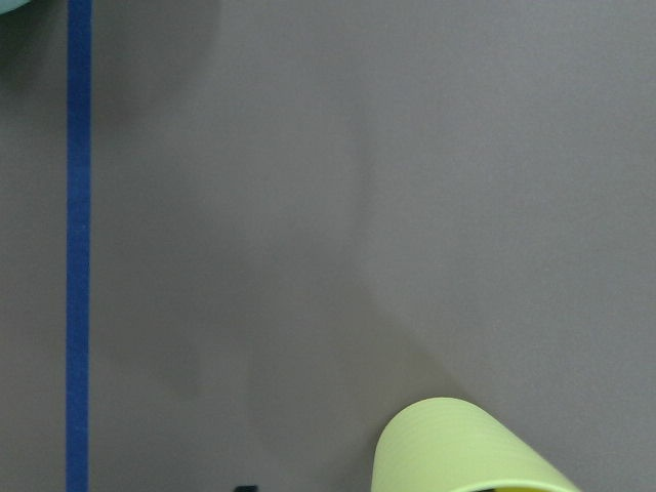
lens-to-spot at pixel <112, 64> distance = 7.7 in
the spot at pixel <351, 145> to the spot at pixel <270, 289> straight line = 2.7 in
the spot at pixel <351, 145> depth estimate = 7.8 in
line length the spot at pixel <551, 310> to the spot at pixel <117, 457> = 7.8 in
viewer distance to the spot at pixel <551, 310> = 7.9 in
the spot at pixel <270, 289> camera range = 8.0 in
